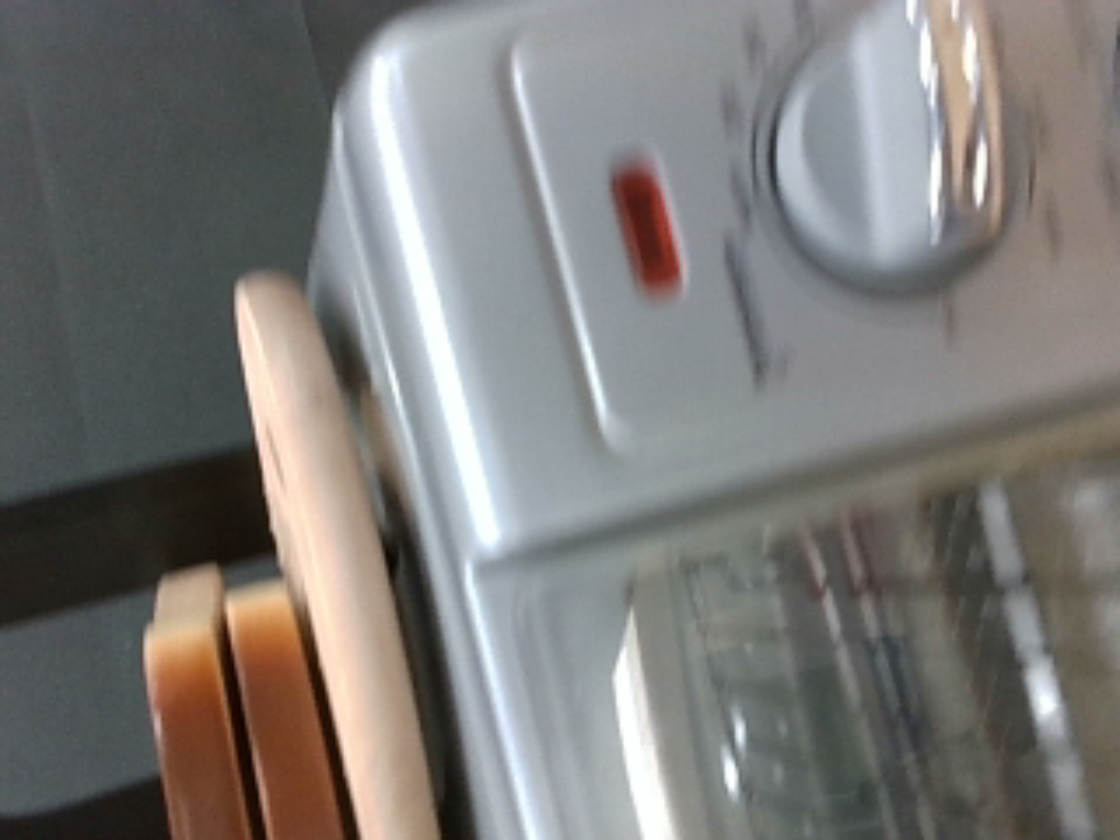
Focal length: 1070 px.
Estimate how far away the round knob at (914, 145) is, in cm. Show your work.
True size ~ 3.2 cm
Edges: (775, 145), (1002, 145)
Size in pixels = 1002 - 775 = 227 px
Depth = focal length * true size / size in pixels = 1070 * 3.2 / 227 = 15.1 cm
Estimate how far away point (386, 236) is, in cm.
16.3
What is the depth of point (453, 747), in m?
0.188
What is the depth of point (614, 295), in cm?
15.7
